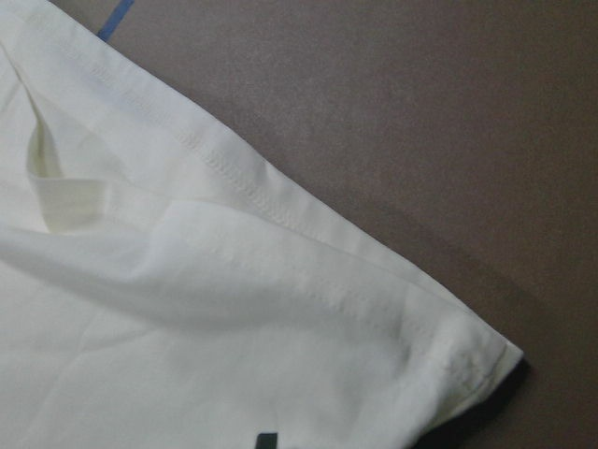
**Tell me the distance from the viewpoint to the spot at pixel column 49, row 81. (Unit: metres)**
0.264 m

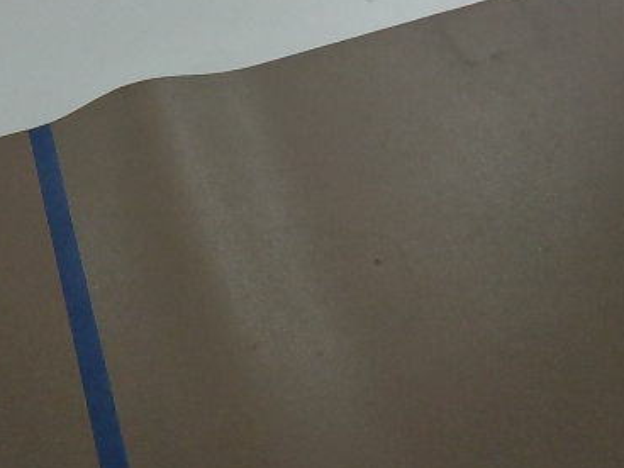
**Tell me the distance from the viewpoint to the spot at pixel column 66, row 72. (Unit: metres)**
0.505 m

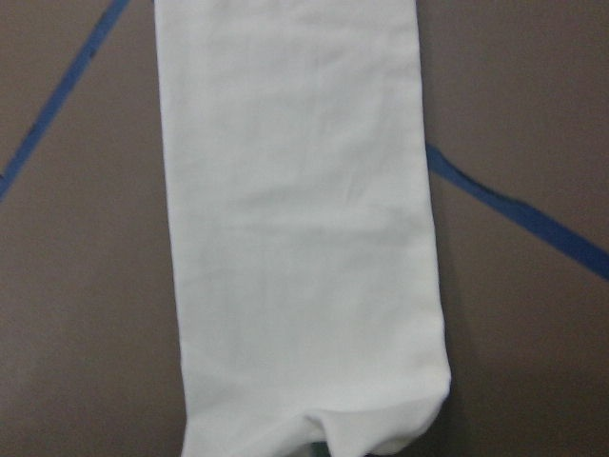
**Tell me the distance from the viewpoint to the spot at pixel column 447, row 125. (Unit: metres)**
0.204 m

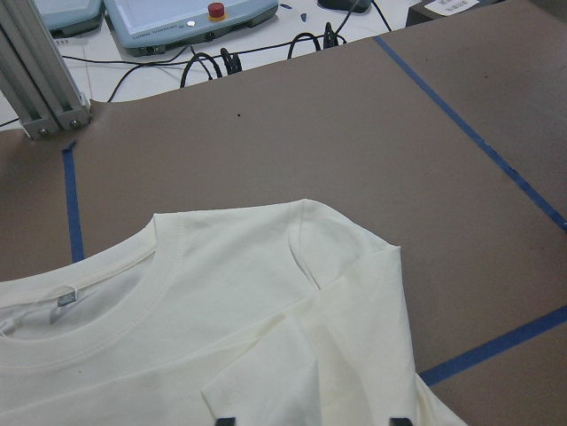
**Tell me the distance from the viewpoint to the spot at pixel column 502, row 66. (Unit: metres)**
0.500 m

